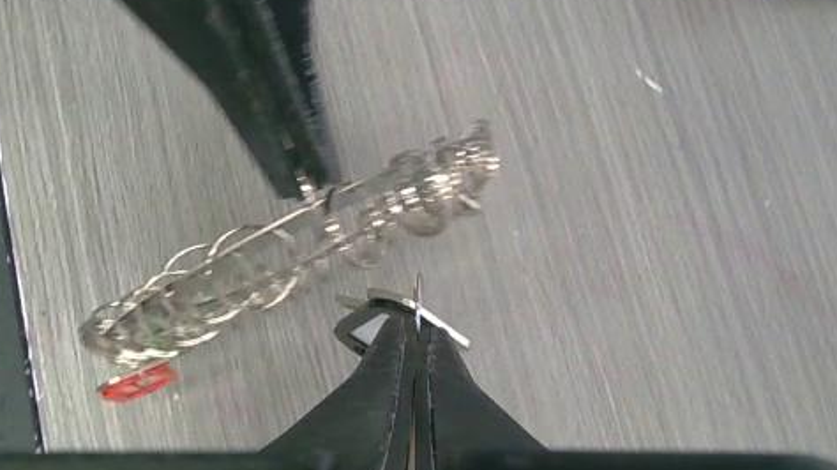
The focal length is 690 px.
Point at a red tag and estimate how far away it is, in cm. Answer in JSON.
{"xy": [124, 389], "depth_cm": 31.3}
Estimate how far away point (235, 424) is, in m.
0.327
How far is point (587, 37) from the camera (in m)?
0.435
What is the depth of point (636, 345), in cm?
39.7
